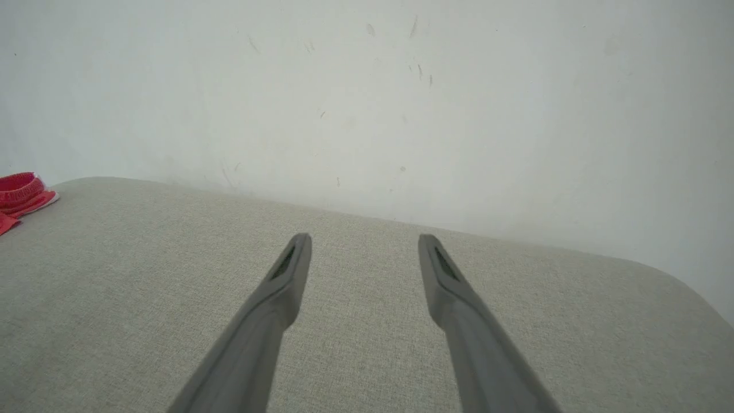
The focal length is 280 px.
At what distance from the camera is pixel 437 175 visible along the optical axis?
1.664 feet

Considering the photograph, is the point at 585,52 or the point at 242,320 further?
the point at 585,52

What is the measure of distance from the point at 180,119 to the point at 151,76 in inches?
3.59

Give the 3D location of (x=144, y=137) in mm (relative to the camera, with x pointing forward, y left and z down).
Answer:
(637, 513, -205)

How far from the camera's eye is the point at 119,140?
2.171 feet

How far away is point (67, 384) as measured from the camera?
202mm

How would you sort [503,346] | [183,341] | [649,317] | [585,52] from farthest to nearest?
[585,52], [649,317], [183,341], [503,346]

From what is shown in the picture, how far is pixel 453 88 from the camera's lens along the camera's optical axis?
1.396ft

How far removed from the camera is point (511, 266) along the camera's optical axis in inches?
14.03

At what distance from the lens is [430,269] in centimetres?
9.3

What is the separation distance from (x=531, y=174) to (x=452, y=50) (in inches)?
9.20

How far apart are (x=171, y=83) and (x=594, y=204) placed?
812 mm

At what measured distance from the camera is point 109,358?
22.0 centimetres

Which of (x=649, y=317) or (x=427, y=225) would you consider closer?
(x=649, y=317)

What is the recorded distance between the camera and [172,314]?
0.258 m

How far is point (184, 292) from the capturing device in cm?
28.1

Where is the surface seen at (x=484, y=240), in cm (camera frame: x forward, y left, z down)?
(41.4, -17.5, 2.1)

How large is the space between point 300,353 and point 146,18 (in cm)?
64.3

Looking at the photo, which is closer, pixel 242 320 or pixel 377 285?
pixel 242 320

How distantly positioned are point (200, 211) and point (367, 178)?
0.291 meters

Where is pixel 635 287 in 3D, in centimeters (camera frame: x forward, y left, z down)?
(33.9, -33.9, 7.7)

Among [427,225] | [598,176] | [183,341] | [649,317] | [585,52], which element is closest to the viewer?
[183,341]

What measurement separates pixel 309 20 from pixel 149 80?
0.373 metres
